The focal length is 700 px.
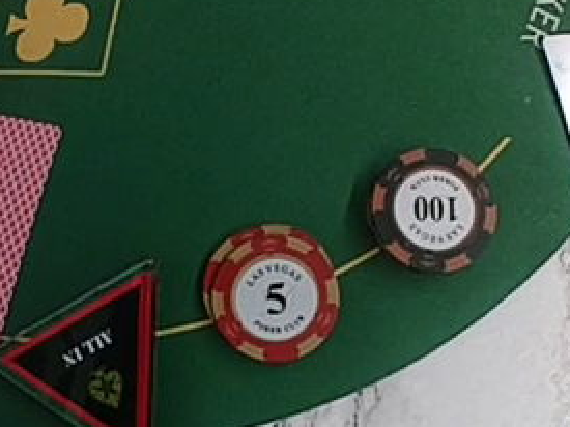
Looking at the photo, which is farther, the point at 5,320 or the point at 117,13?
the point at 117,13

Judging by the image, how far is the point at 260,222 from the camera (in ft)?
0.763

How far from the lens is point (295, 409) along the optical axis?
0.219 meters

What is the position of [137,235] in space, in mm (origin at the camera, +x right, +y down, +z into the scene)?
(-50, 7, 234)

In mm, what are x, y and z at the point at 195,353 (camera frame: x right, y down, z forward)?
(-29, 46, 224)

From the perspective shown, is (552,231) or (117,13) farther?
(117,13)

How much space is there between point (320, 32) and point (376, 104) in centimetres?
3.4

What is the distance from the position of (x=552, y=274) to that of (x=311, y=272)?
0.083 meters

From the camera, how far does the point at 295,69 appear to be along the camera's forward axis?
0.244 m

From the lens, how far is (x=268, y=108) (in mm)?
241

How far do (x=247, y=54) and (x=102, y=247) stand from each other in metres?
0.085

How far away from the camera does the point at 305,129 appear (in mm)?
239

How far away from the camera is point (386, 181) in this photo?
0.219 metres

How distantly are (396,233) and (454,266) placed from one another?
2.1 centimetres

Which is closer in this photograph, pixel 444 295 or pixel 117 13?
pixel 444 295

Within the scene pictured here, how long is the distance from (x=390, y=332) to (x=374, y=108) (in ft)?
0.250

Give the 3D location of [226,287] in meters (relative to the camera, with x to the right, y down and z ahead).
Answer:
(-0.018, 0.023, 0.219)

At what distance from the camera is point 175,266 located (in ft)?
0.758

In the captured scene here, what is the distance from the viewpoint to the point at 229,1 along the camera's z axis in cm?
25.1

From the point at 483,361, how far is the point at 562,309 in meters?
0.033

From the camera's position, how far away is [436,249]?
21.4 cm
